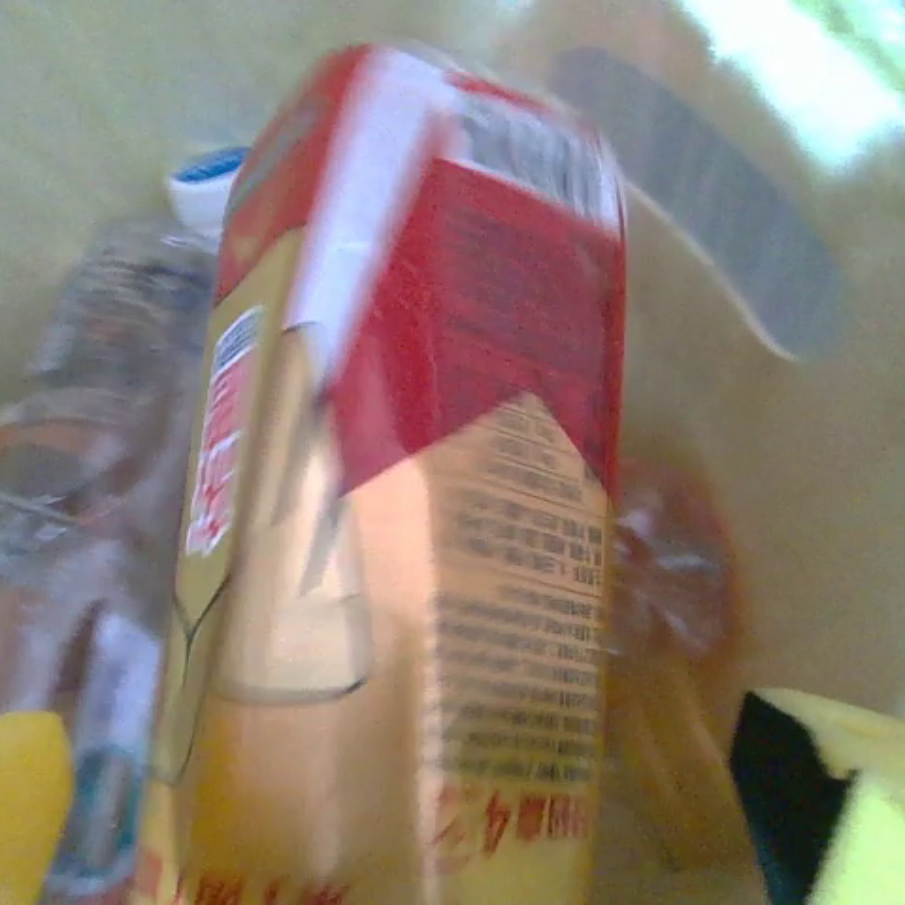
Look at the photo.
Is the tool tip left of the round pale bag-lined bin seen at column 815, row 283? Yes
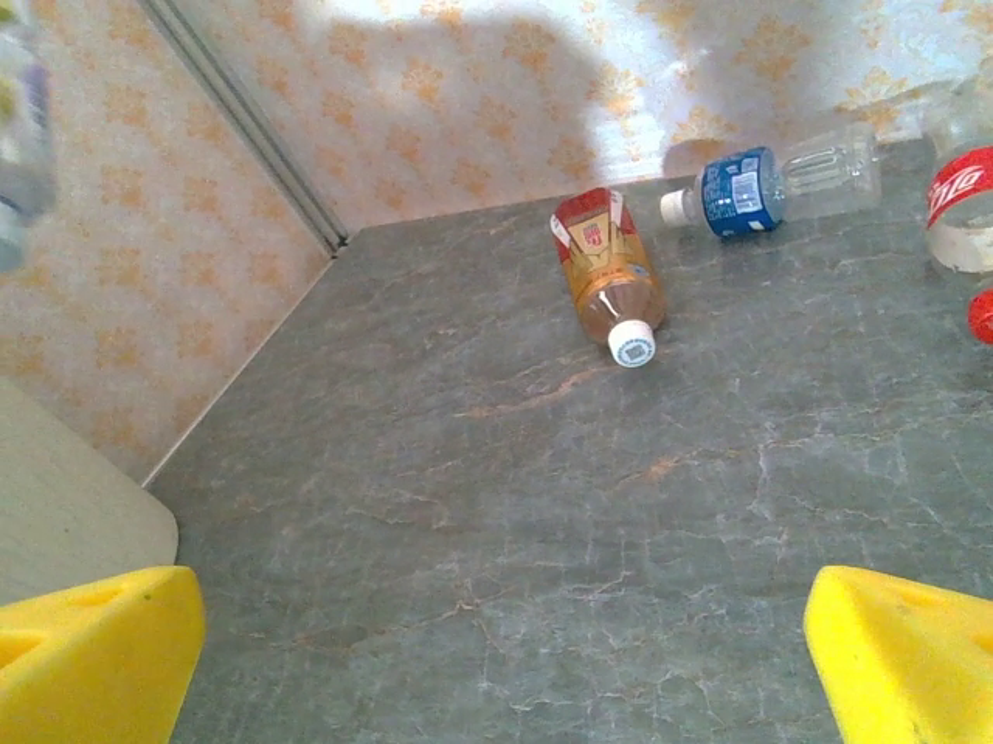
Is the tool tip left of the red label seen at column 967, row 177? Yes
